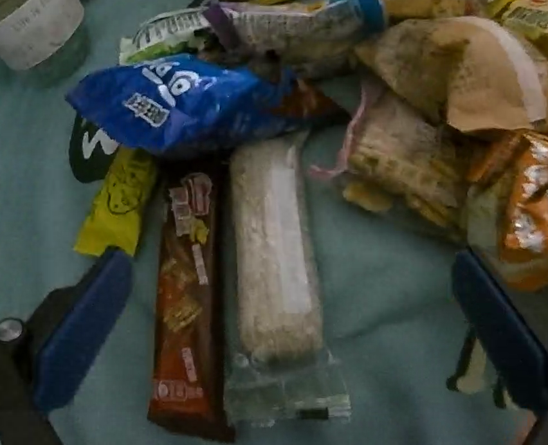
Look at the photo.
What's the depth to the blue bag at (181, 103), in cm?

13.1

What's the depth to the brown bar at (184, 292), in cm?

15.7

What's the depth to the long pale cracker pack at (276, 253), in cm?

14.9

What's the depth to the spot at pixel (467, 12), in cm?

13.9

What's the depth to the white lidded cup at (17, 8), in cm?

18.5

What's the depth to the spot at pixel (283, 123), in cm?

16.1

